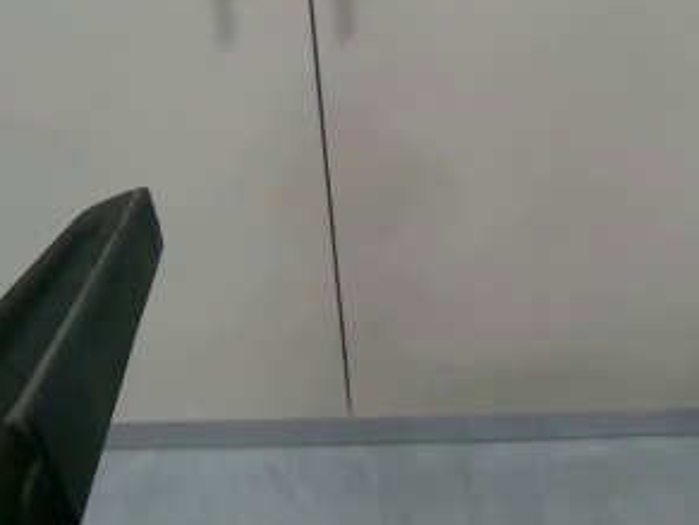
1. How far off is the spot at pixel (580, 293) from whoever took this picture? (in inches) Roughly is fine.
27 in
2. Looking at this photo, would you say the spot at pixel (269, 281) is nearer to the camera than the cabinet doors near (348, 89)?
no
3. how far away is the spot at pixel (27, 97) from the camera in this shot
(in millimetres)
586 mm
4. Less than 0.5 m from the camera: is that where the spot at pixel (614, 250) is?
no
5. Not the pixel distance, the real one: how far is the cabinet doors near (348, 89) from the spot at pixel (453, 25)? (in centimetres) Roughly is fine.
9 cm
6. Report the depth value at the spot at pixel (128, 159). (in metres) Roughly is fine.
0.62 m
